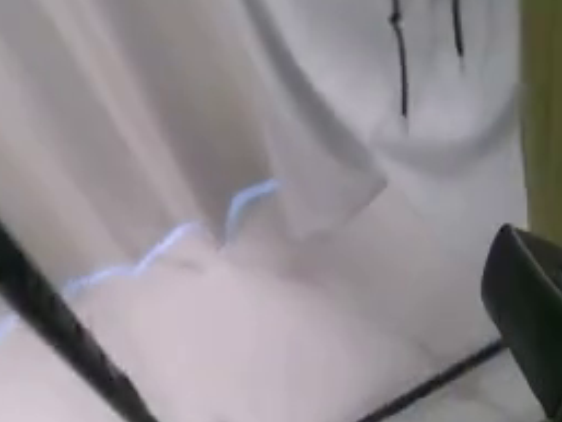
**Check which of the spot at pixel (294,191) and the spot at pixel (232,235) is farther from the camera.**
the spot at pixel (232,235)

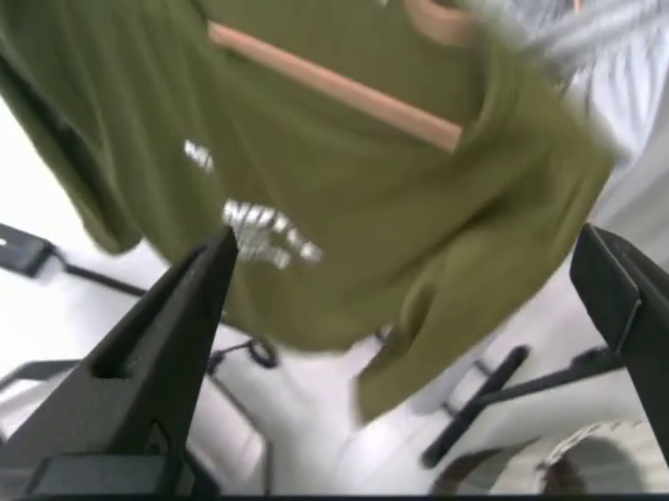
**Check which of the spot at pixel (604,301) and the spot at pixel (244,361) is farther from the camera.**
the spot at pixel (244,361)

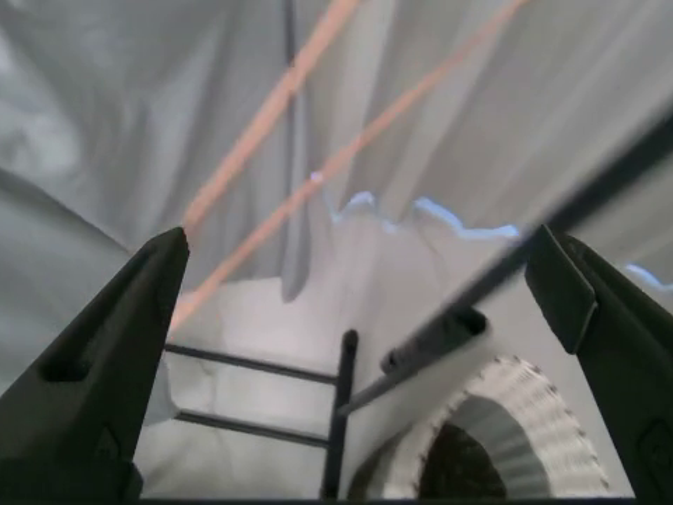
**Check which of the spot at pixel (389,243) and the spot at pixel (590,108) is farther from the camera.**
the spot at pixel (389,243)

